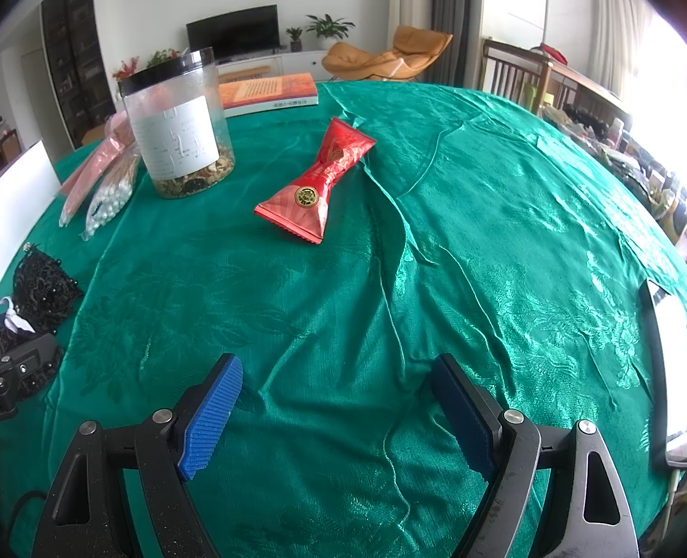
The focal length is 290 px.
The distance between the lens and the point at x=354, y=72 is 58.0 inches.
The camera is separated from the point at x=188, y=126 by 6.6 inches.
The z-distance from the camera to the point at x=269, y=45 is 78.1 inches.
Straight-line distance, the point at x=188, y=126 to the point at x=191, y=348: 6.3 inches.
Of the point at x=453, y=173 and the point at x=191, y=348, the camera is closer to the point at x=191, y=348.
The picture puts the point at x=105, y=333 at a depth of 4.9 inches.
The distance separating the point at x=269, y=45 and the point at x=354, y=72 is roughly 51.2 inches.
